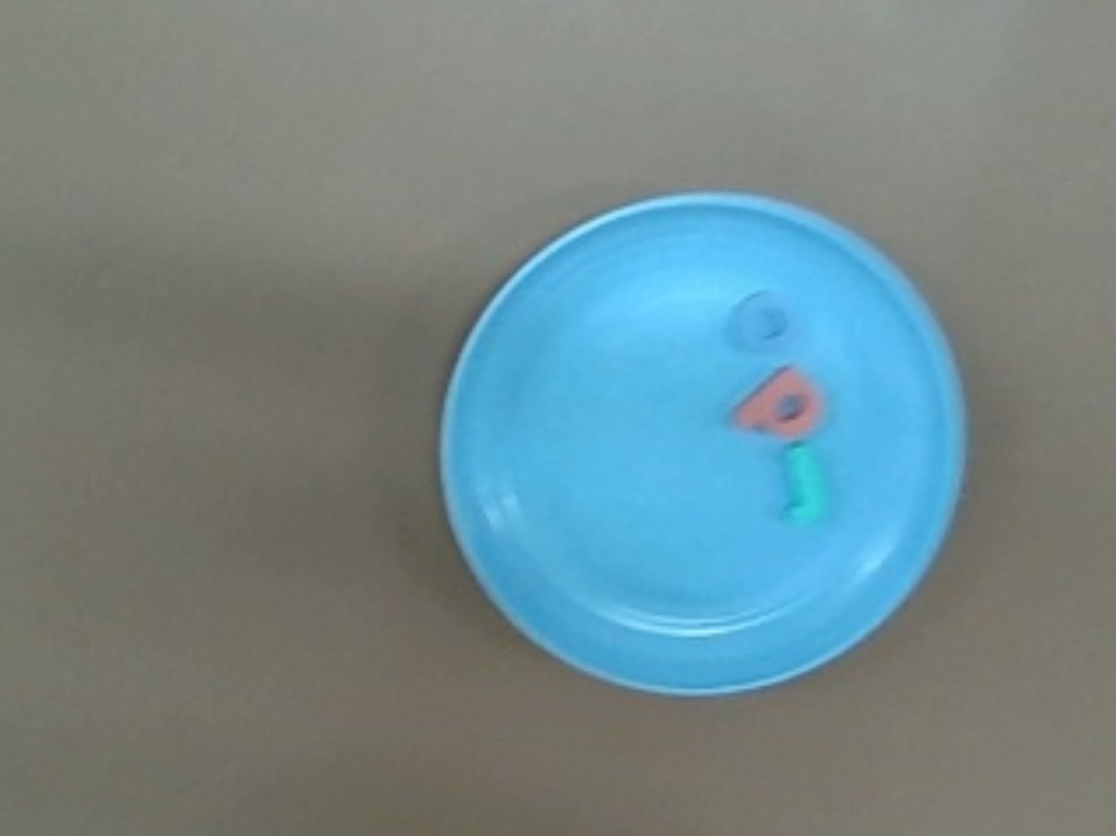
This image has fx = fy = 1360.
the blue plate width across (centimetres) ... 19.9
